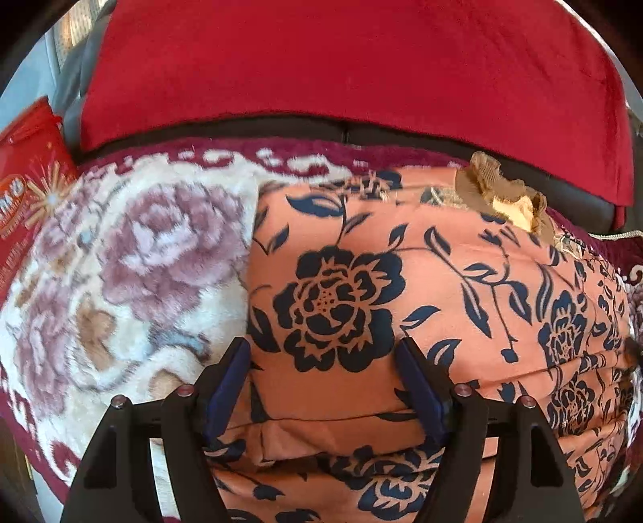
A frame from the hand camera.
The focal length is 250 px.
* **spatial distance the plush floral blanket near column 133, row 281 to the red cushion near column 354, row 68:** 34 cm
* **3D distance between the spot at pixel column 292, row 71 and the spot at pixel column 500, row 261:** 32 cm
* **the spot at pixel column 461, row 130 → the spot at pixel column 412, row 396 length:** 33 cm
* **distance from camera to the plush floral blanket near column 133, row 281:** 15 cm
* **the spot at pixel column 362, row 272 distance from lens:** 14 cm
